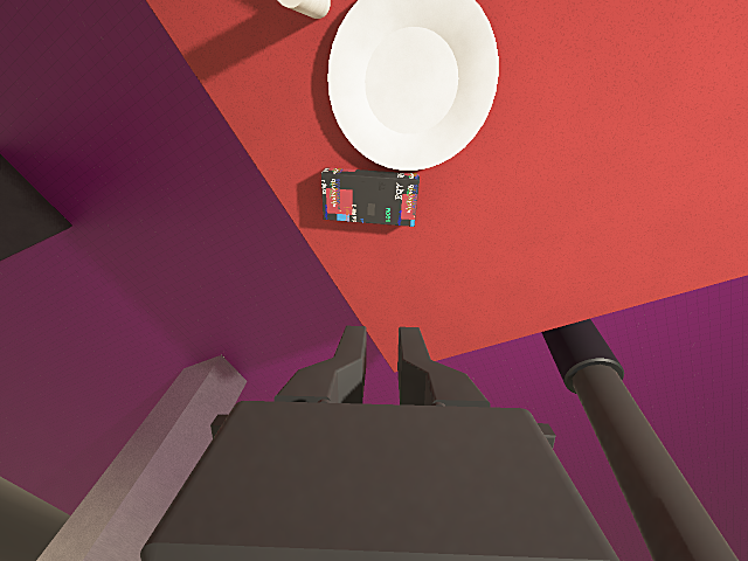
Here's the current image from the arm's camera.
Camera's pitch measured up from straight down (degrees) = 33°
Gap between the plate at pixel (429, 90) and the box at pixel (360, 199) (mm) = 7 millimetres
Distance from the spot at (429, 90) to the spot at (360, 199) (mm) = 144 millimetres
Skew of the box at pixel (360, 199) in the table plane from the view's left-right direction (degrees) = 2°
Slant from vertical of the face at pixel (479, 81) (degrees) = 75°
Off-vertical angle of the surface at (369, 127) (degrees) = 70°
